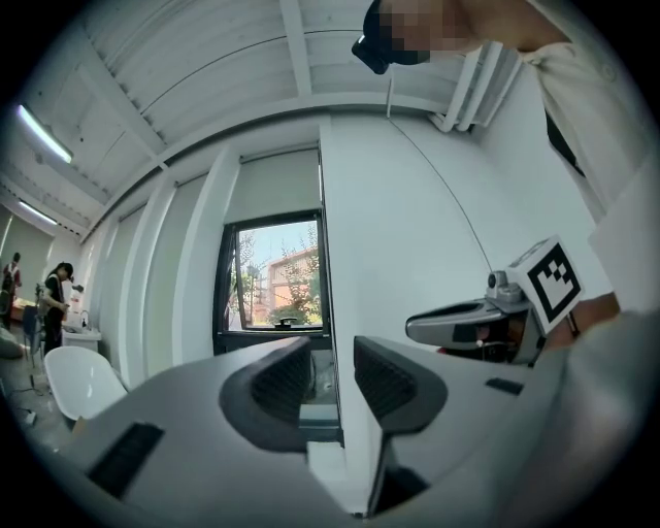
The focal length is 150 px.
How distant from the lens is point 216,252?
0.896 meters

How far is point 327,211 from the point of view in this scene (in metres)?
0.686

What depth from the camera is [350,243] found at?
65.2 centimetres

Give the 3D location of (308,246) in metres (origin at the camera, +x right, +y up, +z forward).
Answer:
(-0.152, 0.105, 1.077)

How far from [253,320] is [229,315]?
173mm

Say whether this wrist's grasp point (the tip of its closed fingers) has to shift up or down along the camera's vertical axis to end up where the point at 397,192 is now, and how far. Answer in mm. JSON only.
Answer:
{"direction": "up", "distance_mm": 419}

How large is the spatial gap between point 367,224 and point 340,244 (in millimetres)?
170

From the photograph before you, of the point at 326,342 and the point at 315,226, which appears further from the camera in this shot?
the point at 315,226

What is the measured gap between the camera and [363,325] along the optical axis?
542mm

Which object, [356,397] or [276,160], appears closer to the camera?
[356,397]

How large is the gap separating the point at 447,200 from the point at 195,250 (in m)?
1.437

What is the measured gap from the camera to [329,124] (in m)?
0.969

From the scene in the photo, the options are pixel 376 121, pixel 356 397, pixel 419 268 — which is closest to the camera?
pixel 356 397

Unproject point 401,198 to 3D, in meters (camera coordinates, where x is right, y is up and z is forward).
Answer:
(0.365, 0.325, 0.722)

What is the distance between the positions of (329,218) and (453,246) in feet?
1.967

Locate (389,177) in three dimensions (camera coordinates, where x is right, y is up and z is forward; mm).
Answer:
(328, 470, 774)

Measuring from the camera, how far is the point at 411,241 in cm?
64.1

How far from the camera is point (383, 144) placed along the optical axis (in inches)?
34.86

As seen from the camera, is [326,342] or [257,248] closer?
[326,342]

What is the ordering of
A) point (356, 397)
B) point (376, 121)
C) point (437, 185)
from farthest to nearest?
point (376, 121), point (437, 185), point (356, 397)

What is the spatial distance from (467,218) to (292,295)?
1178 mm

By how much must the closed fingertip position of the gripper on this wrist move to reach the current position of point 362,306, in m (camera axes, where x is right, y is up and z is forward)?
(0.113, -0.116, 0.454)

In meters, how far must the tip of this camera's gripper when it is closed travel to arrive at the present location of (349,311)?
0.452

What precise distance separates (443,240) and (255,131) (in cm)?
158.5

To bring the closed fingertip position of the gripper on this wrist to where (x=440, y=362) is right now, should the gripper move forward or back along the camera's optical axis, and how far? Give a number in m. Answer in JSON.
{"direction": "back", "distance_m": 0.055}

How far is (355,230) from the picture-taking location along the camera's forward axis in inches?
26.50

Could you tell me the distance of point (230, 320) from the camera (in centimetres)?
94.4
